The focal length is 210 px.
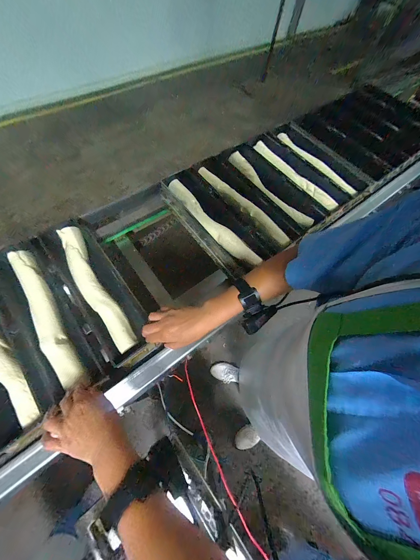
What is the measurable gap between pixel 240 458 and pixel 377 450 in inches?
49.22

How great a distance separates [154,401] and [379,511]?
1255 mm

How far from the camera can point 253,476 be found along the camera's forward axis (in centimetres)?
108.0

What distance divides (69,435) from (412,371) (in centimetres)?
41.4

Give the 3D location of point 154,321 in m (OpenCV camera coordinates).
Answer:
(-0.107, 0.081, 0.412)

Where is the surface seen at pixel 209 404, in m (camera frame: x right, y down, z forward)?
(-0.005, 0.695, 1.186)

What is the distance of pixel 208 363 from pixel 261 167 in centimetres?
106.4

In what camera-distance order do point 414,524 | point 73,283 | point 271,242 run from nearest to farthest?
point 414,524, point 73,283, point 271,242

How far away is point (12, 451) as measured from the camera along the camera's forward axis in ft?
1.218

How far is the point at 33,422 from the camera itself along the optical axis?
37.8 centimetres

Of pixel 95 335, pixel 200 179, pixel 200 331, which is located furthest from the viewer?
pixel 200 179

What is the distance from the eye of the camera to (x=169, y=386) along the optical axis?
111.9cm

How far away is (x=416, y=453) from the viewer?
0.475 ft

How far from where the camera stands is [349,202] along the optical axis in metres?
0.653

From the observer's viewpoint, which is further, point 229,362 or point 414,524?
point 229,362

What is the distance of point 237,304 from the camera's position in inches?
15.04

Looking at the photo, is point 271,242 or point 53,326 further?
point 271,242

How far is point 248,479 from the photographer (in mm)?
1069

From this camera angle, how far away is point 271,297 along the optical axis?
1.351ft

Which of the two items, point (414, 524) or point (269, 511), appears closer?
point (414, 524)

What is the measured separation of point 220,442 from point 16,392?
41.66 inches

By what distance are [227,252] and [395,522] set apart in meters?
0.491

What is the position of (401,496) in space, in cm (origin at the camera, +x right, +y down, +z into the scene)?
(13.5, 15.2, 15.0)
